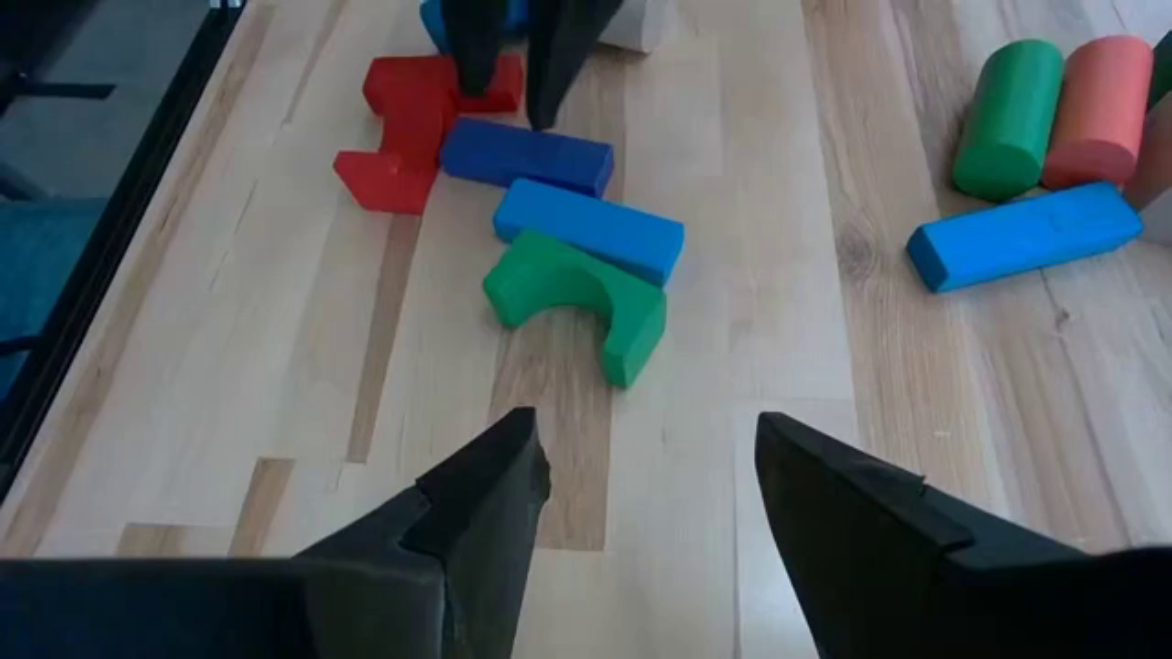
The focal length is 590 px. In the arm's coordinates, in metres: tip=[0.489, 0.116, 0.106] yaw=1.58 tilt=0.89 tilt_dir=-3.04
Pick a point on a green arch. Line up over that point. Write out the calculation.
Green arch: at (570, 295)
Where the gripper would land: (665, 539)
Offset right in the image ≈ -0.031 m
Offset up in the image ≈ 0.088 m
Image right, in the arm's axes = (cos(yaw), sin(yaw)) = (cos(1.58), sin(1.58)) = (-0.009, 1.000)
Image up, in the arm's axes = (-sin(yaw), cos(yaw)) = (-1.000, -0.009)
Move = offset right * image right + offset up * image up = -0.031 * (-0.009, 1.000) + 0.088 * (-1.000, -0.009) = (-0.088, -0.032) m
New position = tip + move = (0.489, 0.116) + (-0.088, -0.032) = (0.401, 0.084) m
Length of the move = sqrt((-0.088)^2 + (-0.032)^2) = 0.094 m
Lined up before moving (within 0.02 m)? 0.094 >= 0.02, so no
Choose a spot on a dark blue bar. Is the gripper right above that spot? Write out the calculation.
Dark blue bar: at (528, 154)
Where the gripper would land: (665, 539)
Offset right in the image ≈ -0.052 m
Offset up in the image ≈ 0.159 m
Image right, in the arm's axes = (cos(yaw), sin(yaw)) = (cos(1.58), sin(1.58)) = (-0.009, 1.000)
Image up, in the arm's axes = (-sin(yaw), cos(yaw)) = (-1.000, -0.009)
Move = offset right * image right + offset up * image up = -0.052 * (-0.009, 1.000) + 0.159 * (-1.000, -0.009) = (-0.159, -0.053) m
New position = tip + move = (0.489, 0.116) + (-0.159, -0.053) = (0.330, 0.063) m
Length of the move = sqrt((-0.159)^2 + (-0.053)^2) = 0.168 m
Lined up (within 0.02 m)? 0.168 >= 0.02, so no
